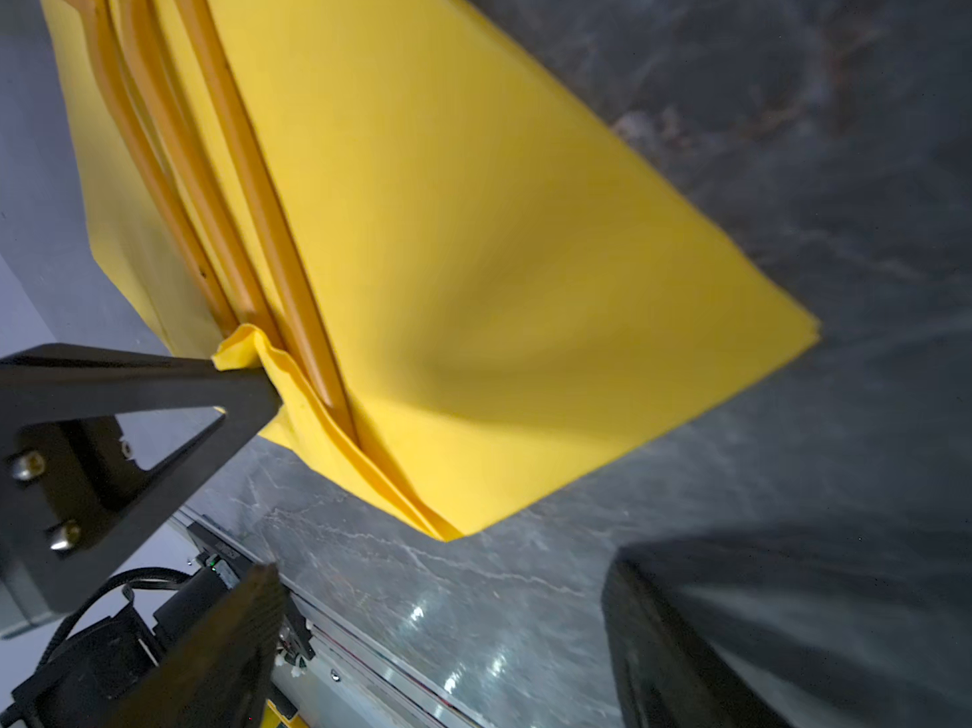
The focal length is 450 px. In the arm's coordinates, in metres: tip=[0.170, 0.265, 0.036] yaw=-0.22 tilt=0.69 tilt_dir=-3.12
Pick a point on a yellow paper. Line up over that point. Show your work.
Yellow paper: at (546, 314)
Going straight down, the gripper lands at: (497, 506)
Error right in the picture ≈ 0.004 m
Error up in the picture ≈ 0.054 m
Picture right, in the arm's axes = (cos(yaw), sin(yaw)) = (cos(-0.22), sin(-0.22)) = (0.976, -0.218)
Picture up, in the arm's axes = (-sin(yaw), cos(yaw)) = (0.218, 0.976)
Move = error right × picture right + error up × picture up = 0.004 × (0.976, -0.218) + 0.054 × (0.218, 0.976) = (0.016, 0.052) m
Target = tip + move = (0.170, 0.265) + (0.016, 0.052) = (0.186, 0.317) m
Length of the move = √(0.016² + 0.052²) = 0.054 m
Lined up before the move (within 0.02 m)? 0.054 ≥ 0.02, so no
